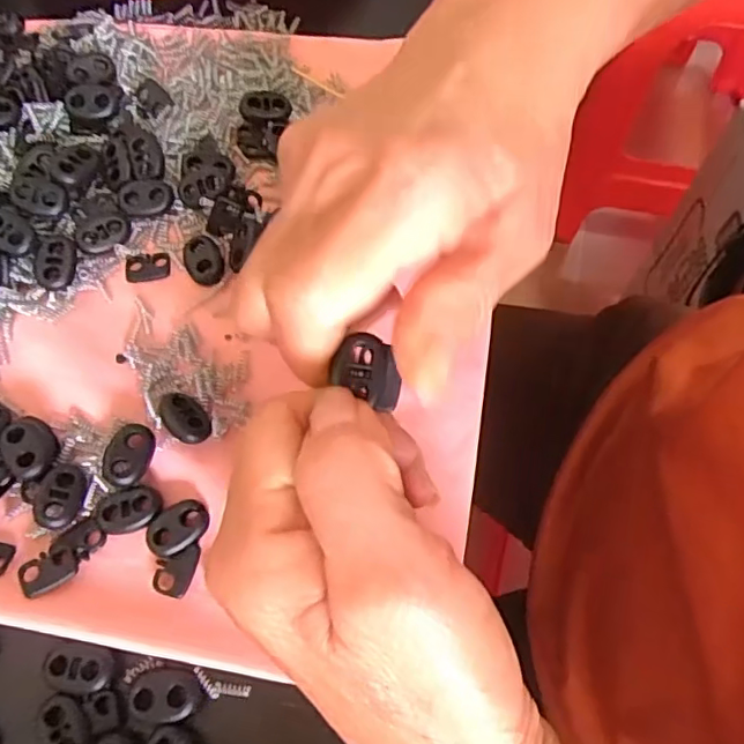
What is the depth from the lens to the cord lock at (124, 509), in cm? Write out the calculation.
Opposite edges: (95, 521), (162, 499)
Physical size parallel to the image plane ≈ 2.4 cm
Apparent size = √((162 - 95)² + (521 - 499)²) = 71 px
Focal length ≈ 650 px
Distance = focal length · physical size / apparent size = 650 · 2.4 / 71 = 22.0 cm
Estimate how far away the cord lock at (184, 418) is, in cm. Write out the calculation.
Opposite edges: (159, 417), (210, 417)
Physical size parallel to the image plane ≈ 1.8 cm
Apparent size = 210 - 159 = 51 px
Distance = focal length · physical size / apparent size = 650 · 1.8 / 51 = 22.9 cm
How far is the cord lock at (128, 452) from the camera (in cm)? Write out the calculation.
Opposite edges: (127, 424), (127, 487)
Physical size parallel to the image plane ≈ 2.2 cm
Apparent size = 487 - 424 = 63 px
Distance = focal length · physical size / apparent size = 650 · 2.2 / 63 = 22.7 cm
